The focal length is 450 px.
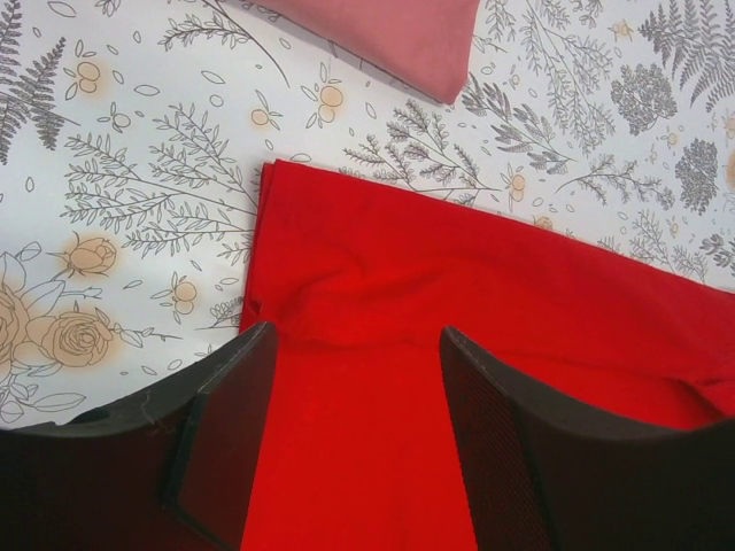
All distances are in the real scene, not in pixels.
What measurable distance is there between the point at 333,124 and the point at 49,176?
0.14 m

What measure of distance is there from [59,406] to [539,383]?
0.702ft

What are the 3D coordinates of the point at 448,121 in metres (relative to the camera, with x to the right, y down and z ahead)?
(0.056, -0.098, 0.277)

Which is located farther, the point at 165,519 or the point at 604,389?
the point at 604,389

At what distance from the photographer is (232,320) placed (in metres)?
0.24

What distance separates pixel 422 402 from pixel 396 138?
0.16m

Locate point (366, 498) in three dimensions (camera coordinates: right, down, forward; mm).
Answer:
(5, 133, 272)

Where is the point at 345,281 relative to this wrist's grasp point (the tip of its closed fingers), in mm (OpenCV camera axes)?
(-6, -17, 101)

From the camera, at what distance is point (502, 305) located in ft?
0.98

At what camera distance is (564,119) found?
313 millimetres

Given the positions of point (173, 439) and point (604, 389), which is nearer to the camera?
point (173, 439)

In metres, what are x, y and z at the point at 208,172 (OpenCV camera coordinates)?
(-0.075, -0.054, 0.225)

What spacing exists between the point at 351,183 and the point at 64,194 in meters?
0.14

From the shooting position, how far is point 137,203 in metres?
0.21

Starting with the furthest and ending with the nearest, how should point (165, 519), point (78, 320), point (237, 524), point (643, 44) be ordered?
point (643, 44), point (78, 320), point (237, 524), point (165, 519)

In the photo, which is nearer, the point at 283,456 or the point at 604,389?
the point at 283,456

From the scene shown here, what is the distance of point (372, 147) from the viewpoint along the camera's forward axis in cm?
25.9

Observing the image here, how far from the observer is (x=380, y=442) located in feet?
0.90

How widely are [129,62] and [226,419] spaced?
18.9 centimetres

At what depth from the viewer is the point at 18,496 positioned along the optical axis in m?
0.04

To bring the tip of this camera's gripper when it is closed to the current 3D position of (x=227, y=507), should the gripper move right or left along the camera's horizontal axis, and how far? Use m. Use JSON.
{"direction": "left", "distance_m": 0.028}

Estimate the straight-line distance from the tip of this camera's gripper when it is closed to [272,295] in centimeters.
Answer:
9.7

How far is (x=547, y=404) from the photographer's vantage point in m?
0.08

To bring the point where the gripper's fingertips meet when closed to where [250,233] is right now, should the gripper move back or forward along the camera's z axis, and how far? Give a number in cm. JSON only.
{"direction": "forward", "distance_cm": 8.7}

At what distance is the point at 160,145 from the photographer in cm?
21.6

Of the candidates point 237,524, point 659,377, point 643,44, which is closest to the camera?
point 237,524

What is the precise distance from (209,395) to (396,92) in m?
0.23
